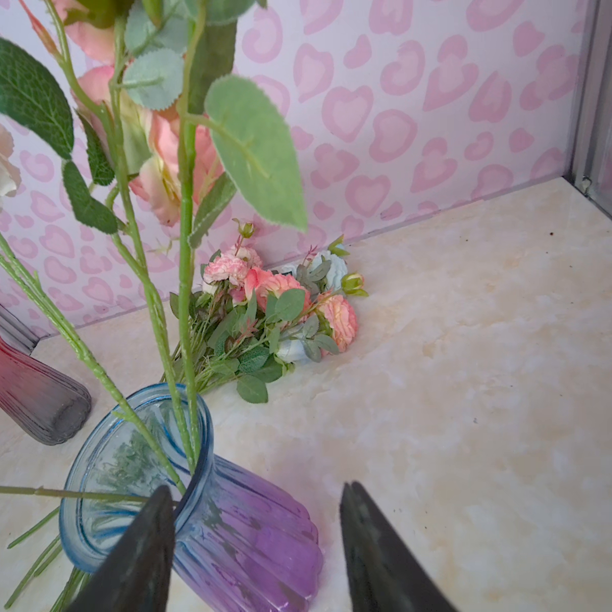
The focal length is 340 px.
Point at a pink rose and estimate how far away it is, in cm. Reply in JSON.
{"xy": [334, 307], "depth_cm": 42.9}
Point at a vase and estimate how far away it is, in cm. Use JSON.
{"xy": [45, 400], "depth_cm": 53.9}
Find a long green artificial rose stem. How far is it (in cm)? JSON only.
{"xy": [79, 495], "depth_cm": 20.0}
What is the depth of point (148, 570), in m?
0.072
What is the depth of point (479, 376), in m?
0.364
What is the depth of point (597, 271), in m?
0.384
